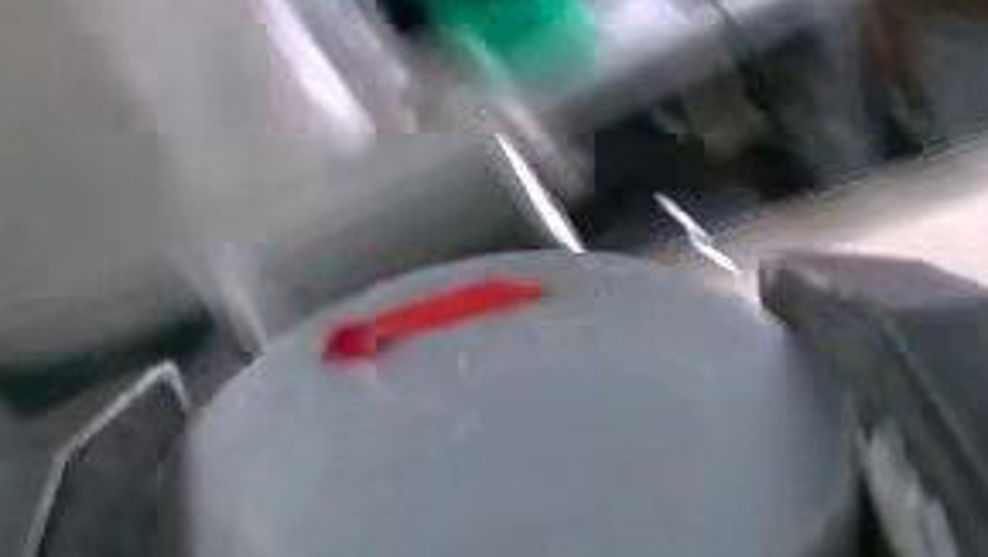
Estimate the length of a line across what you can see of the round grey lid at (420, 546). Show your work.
Actual size ≈ 4.1 cm
Edges: (165, 546), (856, 546)
Size in pixels = 856 - 165 = 691 px
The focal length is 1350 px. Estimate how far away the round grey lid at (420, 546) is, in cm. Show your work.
Depth = focal length × actual size / size in pixels = 1350 × 4.1 / 691 = 8.0 cm
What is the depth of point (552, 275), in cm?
10.8
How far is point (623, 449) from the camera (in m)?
0.084
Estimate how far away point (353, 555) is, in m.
0.081
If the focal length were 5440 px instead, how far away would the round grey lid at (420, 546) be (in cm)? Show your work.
Depth = focal length × actual size / size in pixels = 5440 × 4.1 / 691 = 32.3 cm
